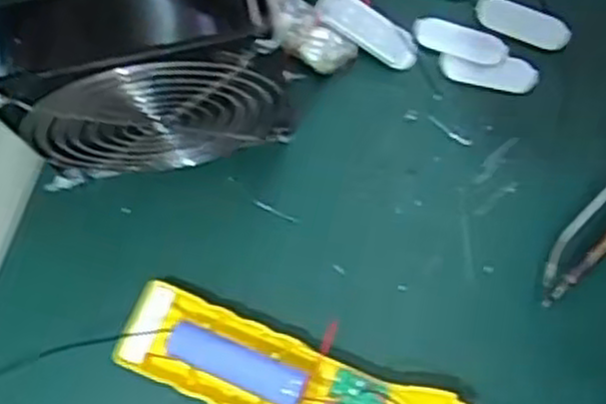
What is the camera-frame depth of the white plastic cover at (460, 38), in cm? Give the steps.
Opposite edges: (412, 27), (508, 56)
Actual size across the line of sight ≈ 5.6 cm
Size in pixels = √((508 - 412)² + (56 - 27)²) = 100 px
Focal length ≈ 780 px
Depth = focal length · actual size / size in pixels = 780 · 5.6 / 100 = 43.7 cm
